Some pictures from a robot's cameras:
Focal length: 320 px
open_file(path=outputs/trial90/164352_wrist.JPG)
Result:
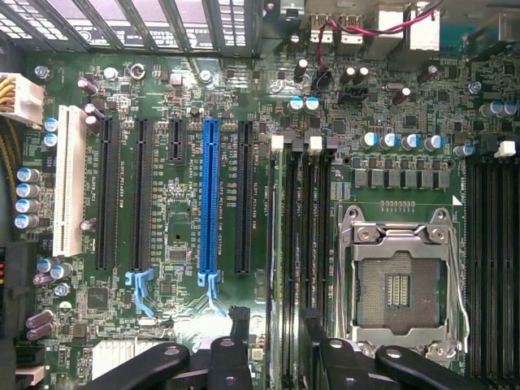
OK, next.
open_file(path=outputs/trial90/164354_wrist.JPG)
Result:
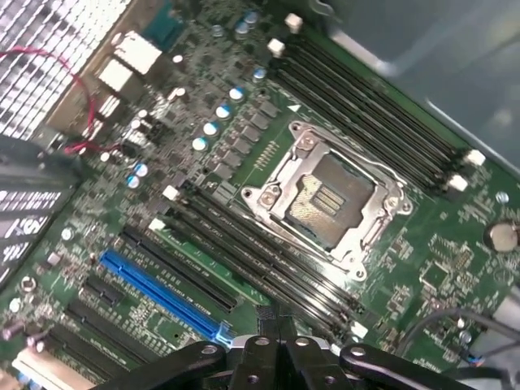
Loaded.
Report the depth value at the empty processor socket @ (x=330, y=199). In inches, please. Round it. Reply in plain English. Around 9 in.
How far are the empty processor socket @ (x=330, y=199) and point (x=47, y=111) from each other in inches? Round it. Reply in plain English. Estimated: 7 in.
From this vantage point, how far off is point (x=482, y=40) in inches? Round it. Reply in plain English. It's 6 in away.
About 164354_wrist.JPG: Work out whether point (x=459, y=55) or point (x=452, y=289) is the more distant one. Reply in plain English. It would be point (x=452, y=289).
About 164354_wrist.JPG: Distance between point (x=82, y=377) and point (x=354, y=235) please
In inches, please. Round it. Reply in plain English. Looks like 8 in.
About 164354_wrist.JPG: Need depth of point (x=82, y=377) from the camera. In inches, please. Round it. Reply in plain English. Roughly 8 in from the viewpoint.
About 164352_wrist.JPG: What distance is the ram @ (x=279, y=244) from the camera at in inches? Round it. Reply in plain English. 8 in, roughly.
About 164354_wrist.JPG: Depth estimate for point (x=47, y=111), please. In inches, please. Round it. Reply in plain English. That's 7 in.
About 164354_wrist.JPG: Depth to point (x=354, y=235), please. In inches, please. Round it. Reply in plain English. Around 9 in.
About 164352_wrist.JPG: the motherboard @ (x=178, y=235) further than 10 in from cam nope
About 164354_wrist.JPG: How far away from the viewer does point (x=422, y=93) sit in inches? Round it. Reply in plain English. Close to 8 in.
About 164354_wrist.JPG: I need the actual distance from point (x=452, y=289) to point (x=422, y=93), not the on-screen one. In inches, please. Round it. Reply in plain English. Roughly 5 in.
